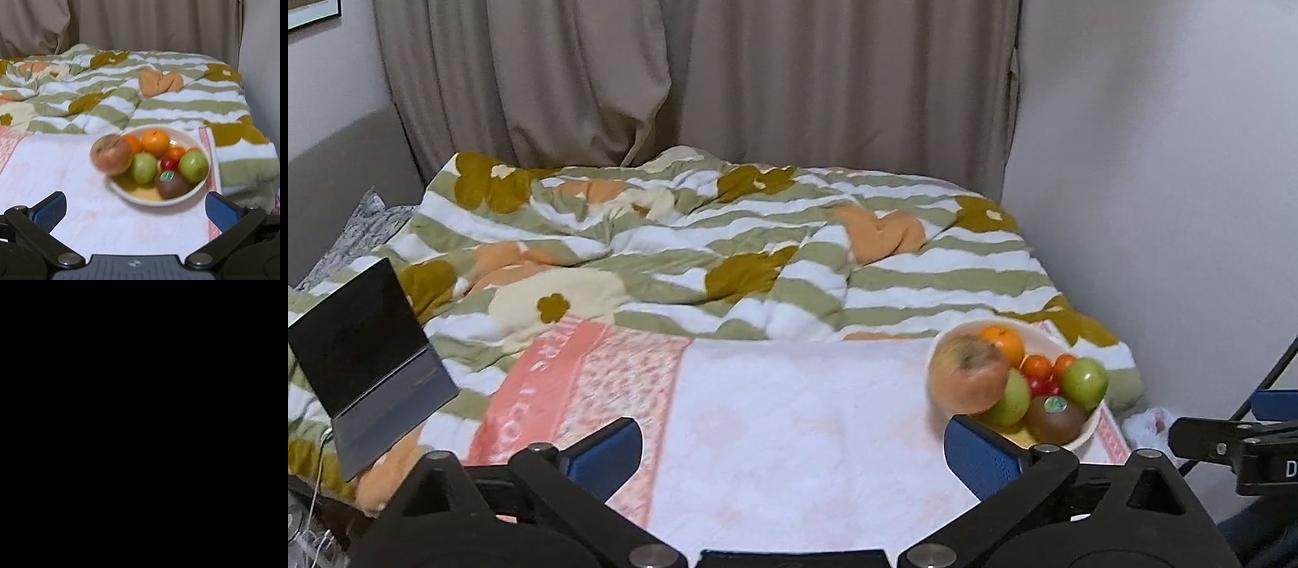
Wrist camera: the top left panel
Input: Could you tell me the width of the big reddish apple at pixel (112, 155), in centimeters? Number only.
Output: 7.0
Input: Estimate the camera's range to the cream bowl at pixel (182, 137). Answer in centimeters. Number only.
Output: 47.2
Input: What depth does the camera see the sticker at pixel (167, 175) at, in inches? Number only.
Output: 14.6
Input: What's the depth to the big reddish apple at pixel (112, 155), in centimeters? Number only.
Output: 35.0
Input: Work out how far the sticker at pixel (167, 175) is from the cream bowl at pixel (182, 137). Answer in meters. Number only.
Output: 0.128
